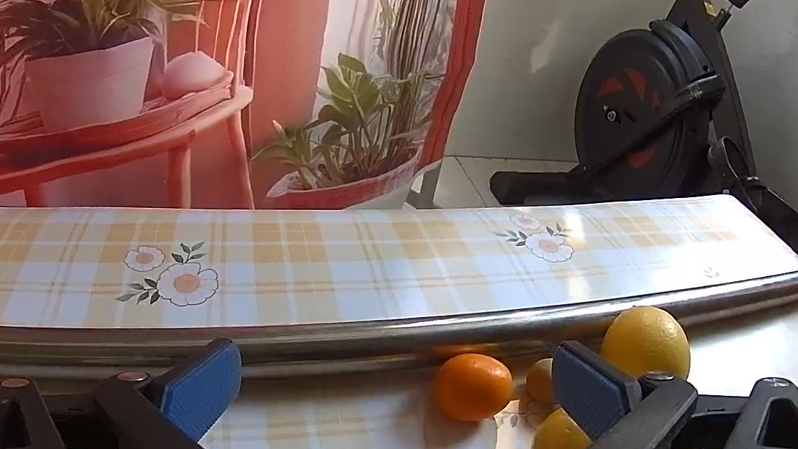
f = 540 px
<question>Does the small dimpled tangerine seen at column 469, row 386 fit in 18 millimetres of space side to side?</question>
<answer>No.</answer>
<question>Estimate the distance from the camera to the yellow-green fruit seen at column 557, row 441.</question>
<answer>Around 218 millimetres.</answer>
<question>Can you estimate how far the large yellow citrus seen at column 645, row 337 is from the small dimpled tangerine seen at column 469, row 386?</question>
<answer>Around 100 millimetres.</answer>
